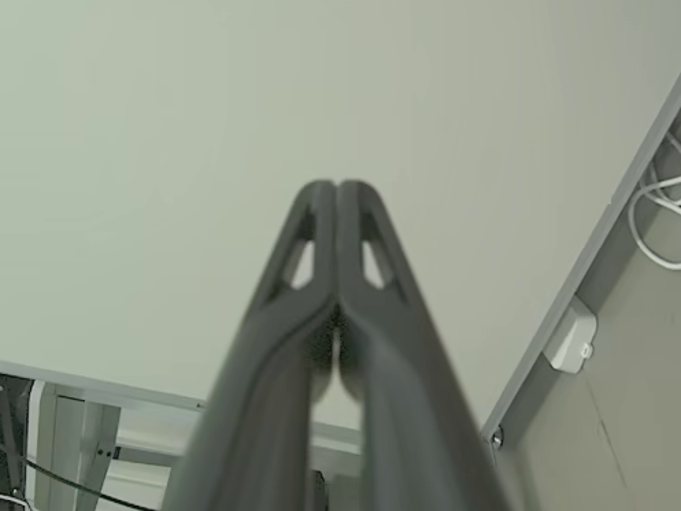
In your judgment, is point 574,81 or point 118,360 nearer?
point 574,81

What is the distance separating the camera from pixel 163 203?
2.684 feet

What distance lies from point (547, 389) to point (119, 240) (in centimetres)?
67.1

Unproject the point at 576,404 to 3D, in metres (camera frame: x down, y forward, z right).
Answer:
(0.209, 0.980, 0.332)

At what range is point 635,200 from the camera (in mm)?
896

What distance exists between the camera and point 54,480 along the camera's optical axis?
1292 millimetres

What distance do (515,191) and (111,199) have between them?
491 millimetres

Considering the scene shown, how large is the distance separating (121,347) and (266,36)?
0.500 meters

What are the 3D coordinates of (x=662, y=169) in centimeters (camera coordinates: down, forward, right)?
(-11.1, 85.9, 41.6)

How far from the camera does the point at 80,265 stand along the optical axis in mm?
873

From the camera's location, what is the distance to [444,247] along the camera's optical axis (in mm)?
867

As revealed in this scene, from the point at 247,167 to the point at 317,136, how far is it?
0.093 metres

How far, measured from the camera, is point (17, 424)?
1.216 meters

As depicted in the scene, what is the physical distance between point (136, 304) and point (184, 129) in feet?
0.905

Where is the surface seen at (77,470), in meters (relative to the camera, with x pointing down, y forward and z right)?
(0.407, 1.338, -0.503)

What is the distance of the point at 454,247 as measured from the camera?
0.867 meters

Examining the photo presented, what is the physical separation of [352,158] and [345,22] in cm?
16.4

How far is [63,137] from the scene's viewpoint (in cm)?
76.1

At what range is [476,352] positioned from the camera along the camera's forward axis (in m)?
0.978
